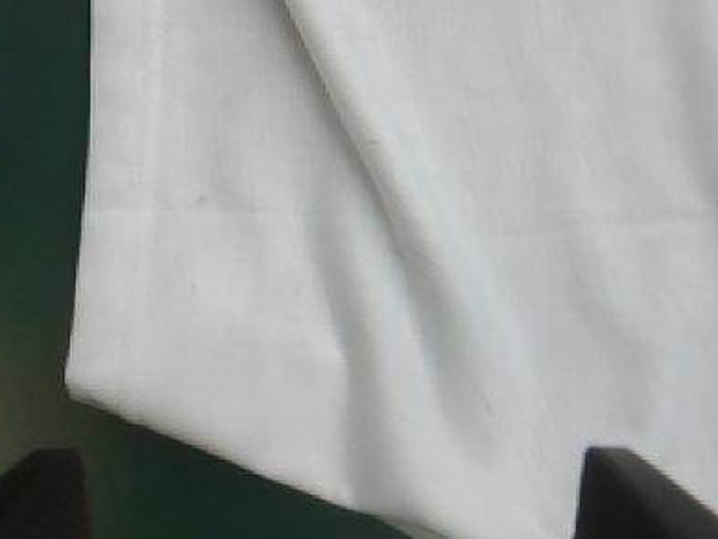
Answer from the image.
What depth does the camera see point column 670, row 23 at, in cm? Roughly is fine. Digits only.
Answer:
29
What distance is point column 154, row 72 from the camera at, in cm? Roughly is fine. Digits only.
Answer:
28
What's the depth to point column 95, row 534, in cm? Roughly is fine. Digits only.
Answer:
27
